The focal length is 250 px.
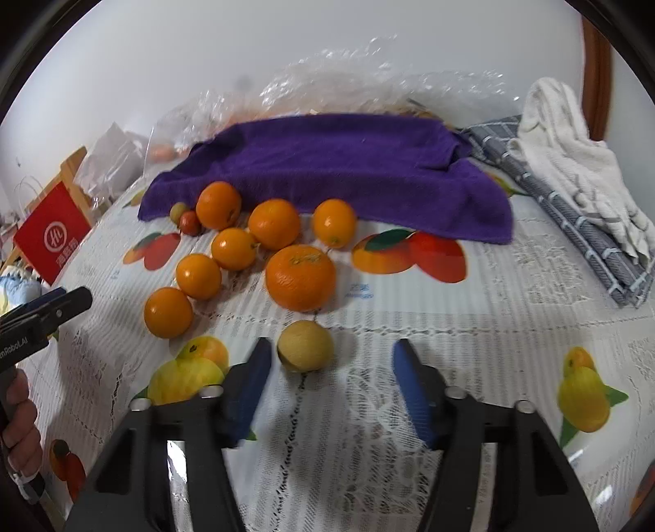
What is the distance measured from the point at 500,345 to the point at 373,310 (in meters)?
0.082

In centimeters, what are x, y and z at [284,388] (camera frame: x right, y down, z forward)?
(-2.4, 5.6, 12.0)

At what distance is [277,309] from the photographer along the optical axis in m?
0.153

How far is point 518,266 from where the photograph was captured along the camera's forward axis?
156mm

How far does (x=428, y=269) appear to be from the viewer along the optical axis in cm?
16.3

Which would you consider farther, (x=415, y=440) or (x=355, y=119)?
(x=355, y=119)

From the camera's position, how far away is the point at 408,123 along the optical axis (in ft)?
0.972

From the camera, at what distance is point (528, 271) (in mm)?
152

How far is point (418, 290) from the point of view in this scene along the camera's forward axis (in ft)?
0.502

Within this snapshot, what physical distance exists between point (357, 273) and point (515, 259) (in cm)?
12.8

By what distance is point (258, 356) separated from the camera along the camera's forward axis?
100 millimetres

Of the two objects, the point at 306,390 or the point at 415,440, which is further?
the point at 306,390

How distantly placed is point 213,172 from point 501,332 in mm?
349

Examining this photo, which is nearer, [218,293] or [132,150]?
[218,293]

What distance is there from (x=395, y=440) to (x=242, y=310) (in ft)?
0.385

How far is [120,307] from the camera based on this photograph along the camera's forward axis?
0.537 feet

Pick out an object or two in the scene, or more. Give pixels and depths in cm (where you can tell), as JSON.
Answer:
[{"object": "small tan fruit", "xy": [179, 211], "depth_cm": 21.5}, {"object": "tablecloth", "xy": [512, 311], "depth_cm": 13.4}, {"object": "purple towel", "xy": [328, 168]}]

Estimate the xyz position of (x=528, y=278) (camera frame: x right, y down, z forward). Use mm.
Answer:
(148, -1, 148)
